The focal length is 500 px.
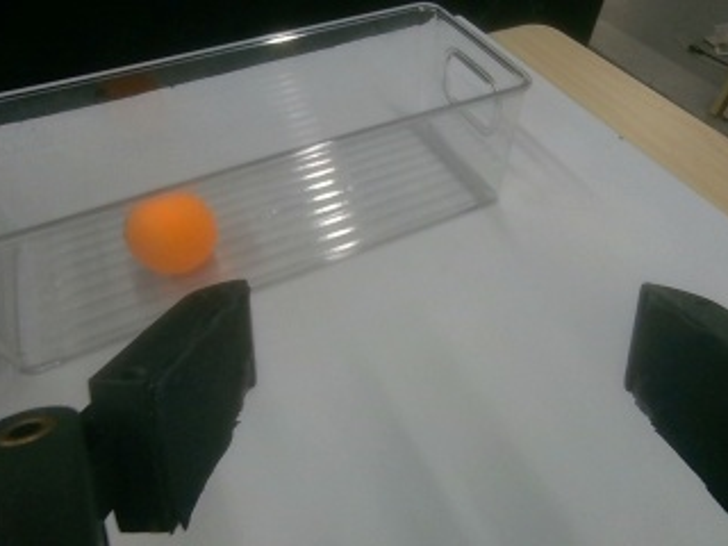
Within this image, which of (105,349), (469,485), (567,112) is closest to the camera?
(469,485)

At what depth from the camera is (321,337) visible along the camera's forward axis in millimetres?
227

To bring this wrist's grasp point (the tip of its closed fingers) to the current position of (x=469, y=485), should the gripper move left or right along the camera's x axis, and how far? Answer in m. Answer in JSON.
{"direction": "right", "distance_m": 0.024}

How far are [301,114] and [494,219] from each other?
0.13 meters

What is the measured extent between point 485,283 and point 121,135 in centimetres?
20.0

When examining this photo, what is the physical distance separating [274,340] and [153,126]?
13.2 cm

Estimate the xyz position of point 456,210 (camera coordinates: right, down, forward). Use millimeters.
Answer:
(52, -35, 273)

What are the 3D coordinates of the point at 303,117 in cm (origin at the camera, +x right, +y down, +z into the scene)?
(-3.6, -9.4, 30.0)

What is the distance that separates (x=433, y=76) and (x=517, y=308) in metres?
0.15

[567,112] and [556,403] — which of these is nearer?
[556,403]

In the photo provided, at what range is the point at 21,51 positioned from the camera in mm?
942

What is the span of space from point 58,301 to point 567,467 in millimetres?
240

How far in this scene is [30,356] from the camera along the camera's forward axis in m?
0.23

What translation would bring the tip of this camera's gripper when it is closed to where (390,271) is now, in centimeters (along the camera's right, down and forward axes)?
(-0.2, -0.7, 13.8)

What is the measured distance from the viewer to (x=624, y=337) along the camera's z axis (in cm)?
22.1

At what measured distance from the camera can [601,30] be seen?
6.118ft

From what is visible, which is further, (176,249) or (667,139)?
(667,139)

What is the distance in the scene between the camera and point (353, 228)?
0.27 metres

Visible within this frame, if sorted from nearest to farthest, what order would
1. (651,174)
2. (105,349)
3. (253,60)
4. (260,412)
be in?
(260,412), (105,349), (253,60), (651,174)

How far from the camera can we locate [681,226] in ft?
0.86

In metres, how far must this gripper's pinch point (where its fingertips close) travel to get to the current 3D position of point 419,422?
0.10

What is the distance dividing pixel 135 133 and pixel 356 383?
0.17 meters

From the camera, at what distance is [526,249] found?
0.26 metres

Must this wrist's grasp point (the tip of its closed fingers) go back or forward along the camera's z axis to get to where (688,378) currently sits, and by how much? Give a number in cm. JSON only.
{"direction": "back", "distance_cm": 3.3}

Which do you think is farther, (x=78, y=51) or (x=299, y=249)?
(x=78, y=51)

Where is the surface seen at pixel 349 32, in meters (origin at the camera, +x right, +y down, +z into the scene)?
(-0.008, -0.131, 0.271)

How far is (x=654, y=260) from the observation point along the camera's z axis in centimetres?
24.9
